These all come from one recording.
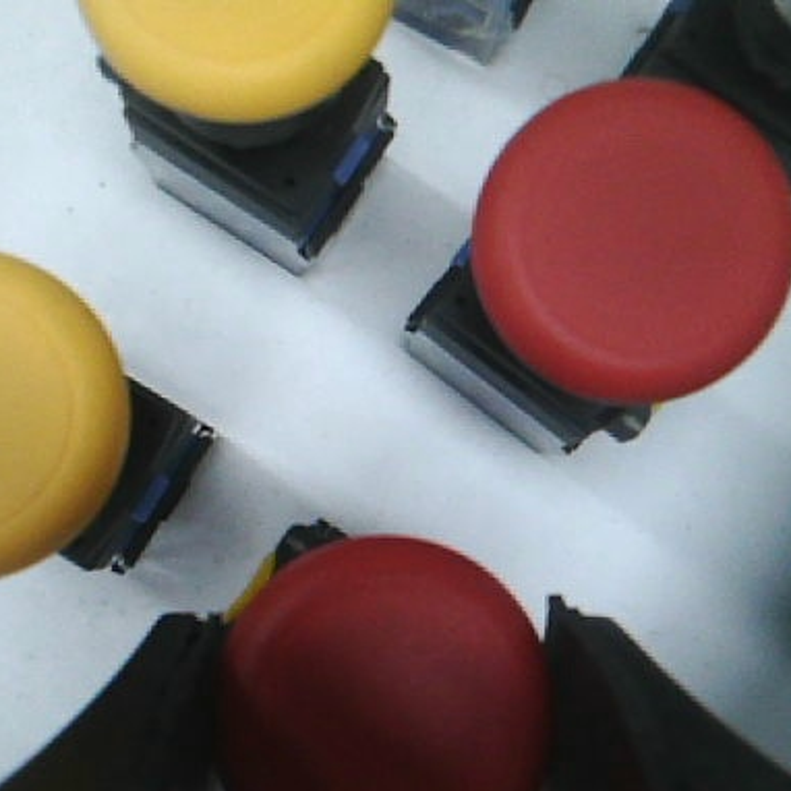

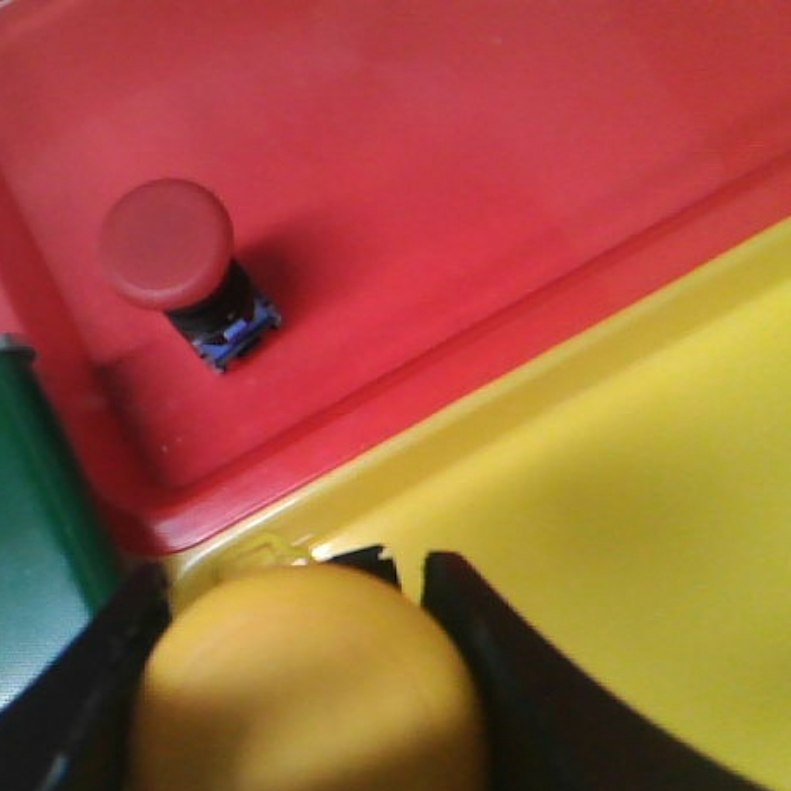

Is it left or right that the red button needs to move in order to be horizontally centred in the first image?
left

